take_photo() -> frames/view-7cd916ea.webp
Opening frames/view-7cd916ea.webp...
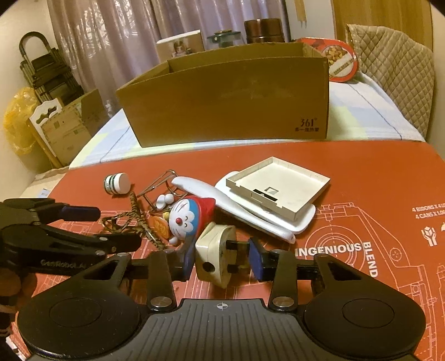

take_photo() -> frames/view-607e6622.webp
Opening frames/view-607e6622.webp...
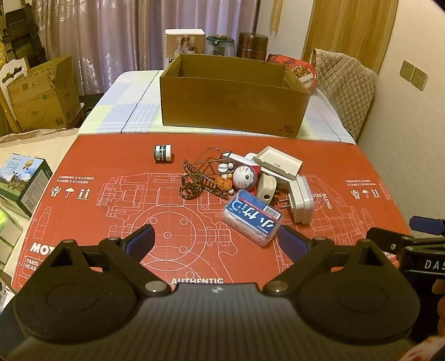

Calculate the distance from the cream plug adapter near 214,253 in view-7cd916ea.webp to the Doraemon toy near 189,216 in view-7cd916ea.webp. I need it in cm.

roughly 6.4 cm

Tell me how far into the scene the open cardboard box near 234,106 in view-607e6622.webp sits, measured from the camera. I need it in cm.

The camera is 44.0 cm from the open cardboard box near 234,106 in view-607e6622.webp.

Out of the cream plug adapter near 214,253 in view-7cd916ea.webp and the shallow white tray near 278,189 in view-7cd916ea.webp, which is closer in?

The cream plug adapter.

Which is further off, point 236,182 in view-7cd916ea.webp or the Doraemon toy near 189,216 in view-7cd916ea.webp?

I'd go with point 236,182 in view-7cd916ea.webp.

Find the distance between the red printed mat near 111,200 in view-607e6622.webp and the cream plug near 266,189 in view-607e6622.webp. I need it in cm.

I'd say 26.0 cm.

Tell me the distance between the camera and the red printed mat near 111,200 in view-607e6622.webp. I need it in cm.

That's 32.4 cm.

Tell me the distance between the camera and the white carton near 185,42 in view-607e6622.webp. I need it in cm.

I'd say 57.4 cm.

